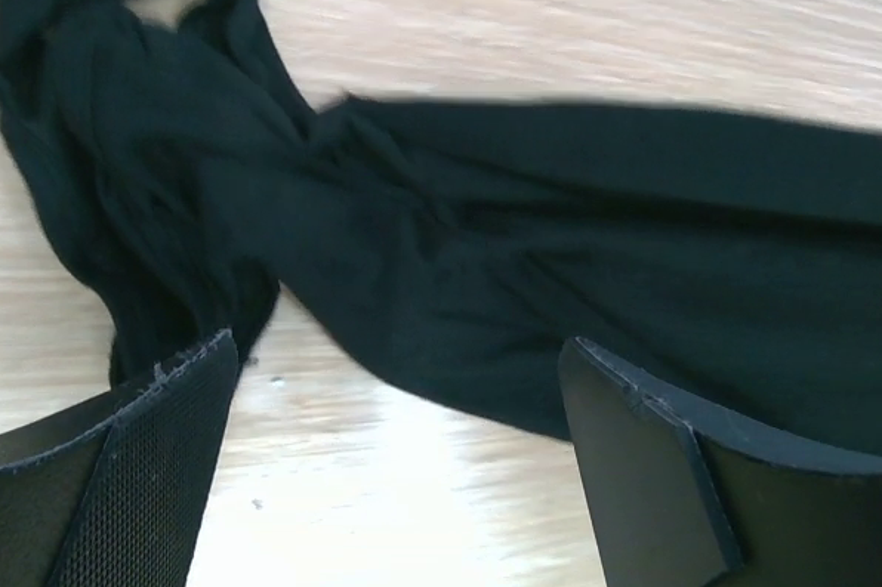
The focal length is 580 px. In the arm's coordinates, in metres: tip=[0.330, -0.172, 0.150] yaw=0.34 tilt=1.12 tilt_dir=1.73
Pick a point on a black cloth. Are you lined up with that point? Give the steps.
Black cloth: pixel (455, 237)
Spot straight below the gripper: (304, 371)
Offset right in the image ≈ 0.077 m
Offset up in the image ≈ 0.070 m
Image right, in the arm's axes = (cos(yaw), sin(yaw)) = (cos(0.34), sin(0.34)) = (0.943, 0.333)
Image up, in the arm's axes = (-sin(yaw), cos(yaw)) = (-0.333, 0.943)
Move = offset right * image right + offset up * image up = 0.077 * (0.943, 0.333) + 0.070 * (-0.333, 0.943) = (0.049, 0.092) m
Target = tip + move = (0.330, -0.172) + (0.049, 0.092) = (0.379, -0.080) m
Distance to move = sqrt(0.049^2 + 0.092^2) = 0.104 m
Lined up (within 0.02 m)? 0.104 >= 0.02, so no
